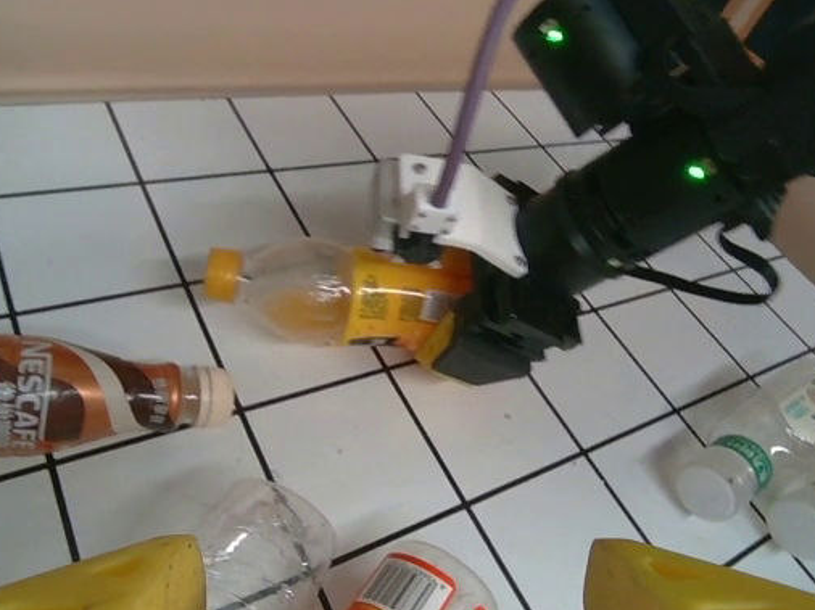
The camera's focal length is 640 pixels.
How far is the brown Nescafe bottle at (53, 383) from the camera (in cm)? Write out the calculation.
Actual span ≈ 5.2 cm
Edge pixels: (53, 340), (53, 451)
Apparent span = 451 - 340 = 111 px
Depth = focal length * actual span / apparent span = 640 * 5.2 / 111 = 30.0 cm
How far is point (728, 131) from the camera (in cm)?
24.4
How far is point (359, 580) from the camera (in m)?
0.325
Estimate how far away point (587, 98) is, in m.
0.277
